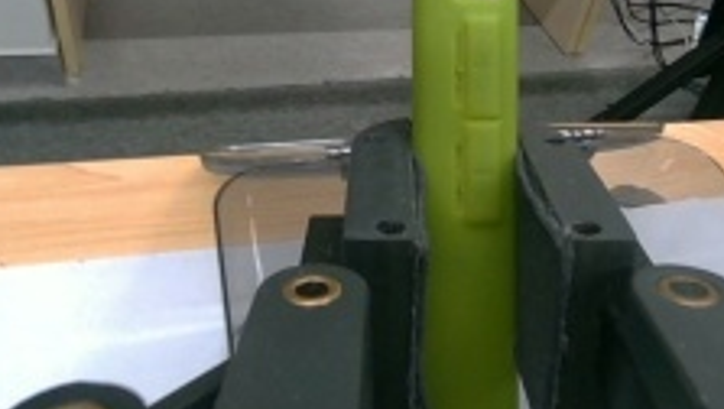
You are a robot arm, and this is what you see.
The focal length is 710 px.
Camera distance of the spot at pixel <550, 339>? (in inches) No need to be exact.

Close to 3 inches.

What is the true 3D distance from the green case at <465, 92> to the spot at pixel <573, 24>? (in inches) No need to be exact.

That's roughly 69 inches.

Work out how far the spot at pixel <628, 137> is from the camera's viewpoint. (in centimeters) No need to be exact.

Its depth is about 33 centimeters.

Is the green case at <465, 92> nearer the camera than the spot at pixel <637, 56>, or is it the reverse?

The green case at <465, 92> is closest.

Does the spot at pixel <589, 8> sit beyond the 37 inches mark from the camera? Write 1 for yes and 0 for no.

1

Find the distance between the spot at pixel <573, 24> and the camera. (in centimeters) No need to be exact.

I'd estimate 172 centimeters.

